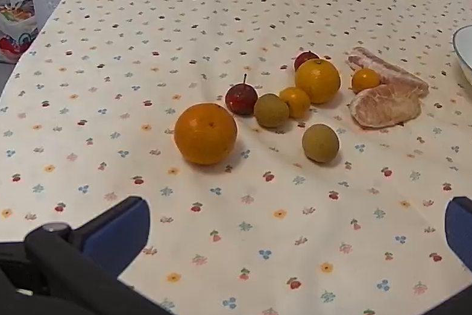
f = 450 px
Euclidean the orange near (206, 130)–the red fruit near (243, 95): 0.071 meters
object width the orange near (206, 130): 0.043 meters
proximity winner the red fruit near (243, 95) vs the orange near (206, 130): the orange
